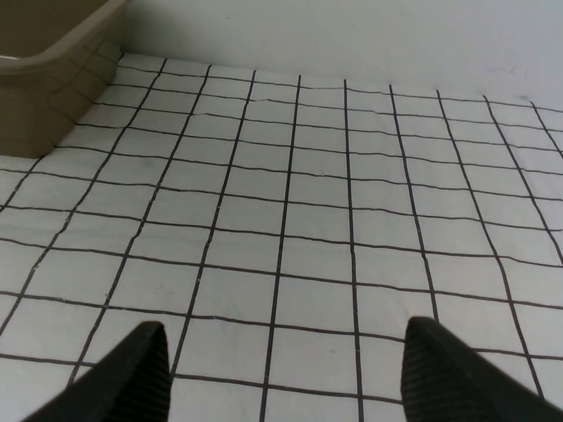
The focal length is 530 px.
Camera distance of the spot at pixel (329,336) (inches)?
Roughly 11.7 in from the viewpoint.
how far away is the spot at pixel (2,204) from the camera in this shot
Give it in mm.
366 mm.
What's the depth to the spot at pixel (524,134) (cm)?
About 50.8 cm from the camera.
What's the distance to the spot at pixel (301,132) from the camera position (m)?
0.481 m, roughly.
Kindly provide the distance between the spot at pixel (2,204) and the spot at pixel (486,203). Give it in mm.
roughly 354 mm
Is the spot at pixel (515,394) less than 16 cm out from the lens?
Yes.
